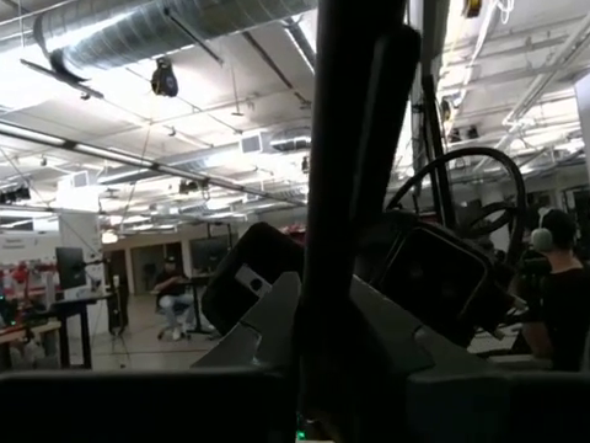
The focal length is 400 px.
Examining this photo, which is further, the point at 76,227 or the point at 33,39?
the point at 76,227

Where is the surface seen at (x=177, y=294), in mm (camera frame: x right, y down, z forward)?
(-1678, 1044, 5647)

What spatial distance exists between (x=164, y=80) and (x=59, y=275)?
2101 mm

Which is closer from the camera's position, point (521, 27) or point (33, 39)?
point (33, 39)

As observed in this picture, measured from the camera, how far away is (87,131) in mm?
4461

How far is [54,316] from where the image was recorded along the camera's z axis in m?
3.534

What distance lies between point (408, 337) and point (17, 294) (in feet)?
14.062

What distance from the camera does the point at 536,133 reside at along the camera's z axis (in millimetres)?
5275

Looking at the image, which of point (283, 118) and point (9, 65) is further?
point (283, 118)

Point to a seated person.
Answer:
(564, 302)

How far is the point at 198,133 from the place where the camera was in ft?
16.426

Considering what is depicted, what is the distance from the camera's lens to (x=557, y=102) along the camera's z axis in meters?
5.115

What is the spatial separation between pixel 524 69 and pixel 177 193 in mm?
4587

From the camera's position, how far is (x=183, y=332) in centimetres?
563.2

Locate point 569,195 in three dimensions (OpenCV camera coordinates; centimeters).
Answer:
(350.8, -33.7, 509.4)

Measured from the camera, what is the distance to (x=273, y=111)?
15.747 feet

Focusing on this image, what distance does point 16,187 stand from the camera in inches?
196.69

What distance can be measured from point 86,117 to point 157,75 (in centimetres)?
115.6
